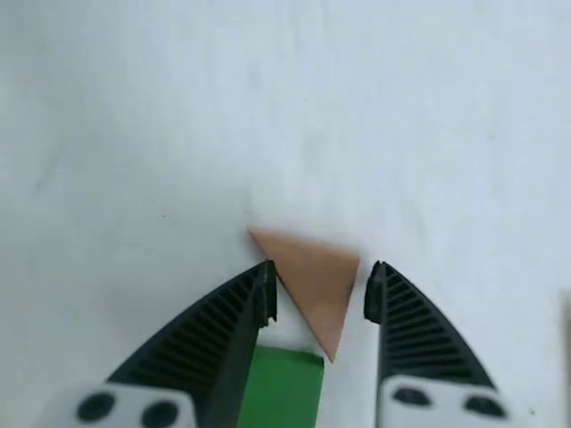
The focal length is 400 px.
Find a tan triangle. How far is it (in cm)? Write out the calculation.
Position in the image: (318, 272)
Opposite edges: (291, 294), (355, 255)
Size in the image = √((355 − 291)² + (294 − 255)²) = 75 px
Physical size ≈ 2.4 cm
Distance = focal length × physical size / size in the image = 400 × 2.4 / 75 = 12.8 cm
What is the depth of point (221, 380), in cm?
8.6
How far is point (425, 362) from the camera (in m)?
0.086
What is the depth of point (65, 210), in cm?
12.7
